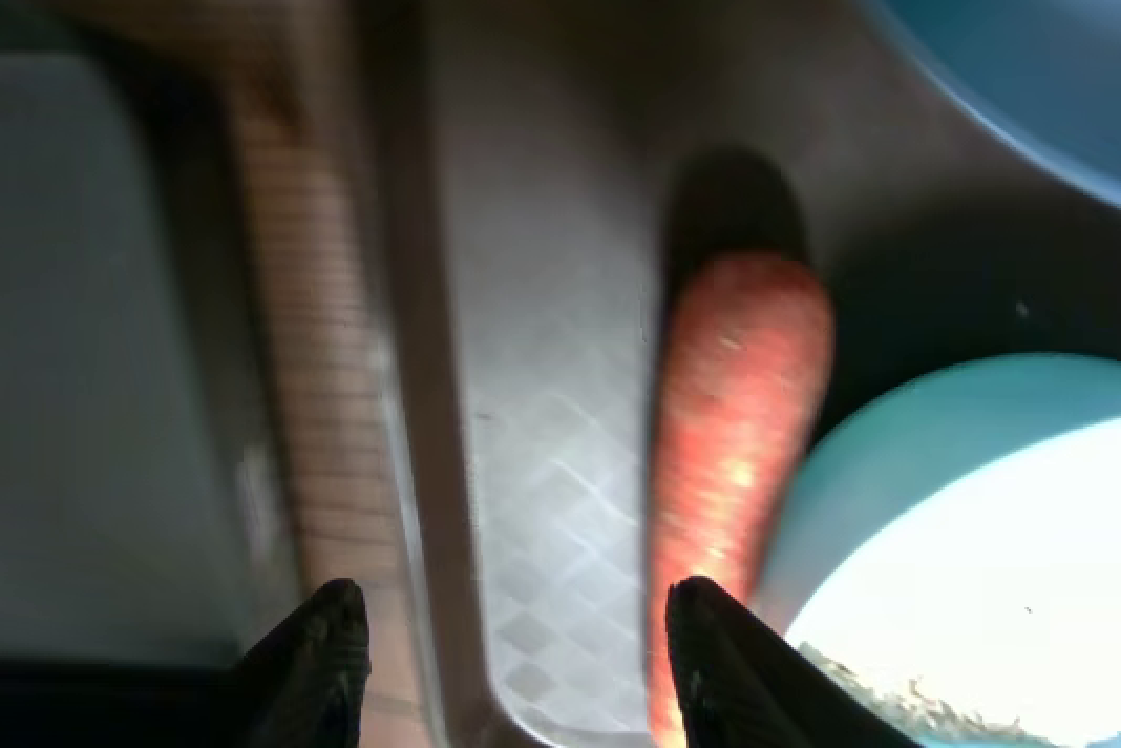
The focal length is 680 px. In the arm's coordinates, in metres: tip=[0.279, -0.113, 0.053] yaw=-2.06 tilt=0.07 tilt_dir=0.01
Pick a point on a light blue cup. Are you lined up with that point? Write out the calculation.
Light blue cup: pixel (1054, 61)
Where the gripper would land: (524, 416)
Gap right in the image ≈ 0.092 m
Gap up in the image ≈ 0.073 m
Image right, in the arm's axes = (cos(yaw), sin(yaw)) = (cos(-2.06), sin(-2.06)) = (-0.470, -0.883)
Image up, in the arm's axes = (-sin(yaw), cos(yaw)) = (0.883, -0.470)
Move = gap right × image right + gap up × image up = 0.092 × (-0.470, -0.883) + 0.073 × (0.883, -0.470) = (0.021, -0.116) m
New position = tip + move = (0.279, -0.113) + (0.021, -0.116) = (0.300, -0.229) m
Length of the move = √(0.021² + (-0.116)²) = 0.118 m
Lined up (within 0.02 m)? 0.118 ≥ 0.02, so no
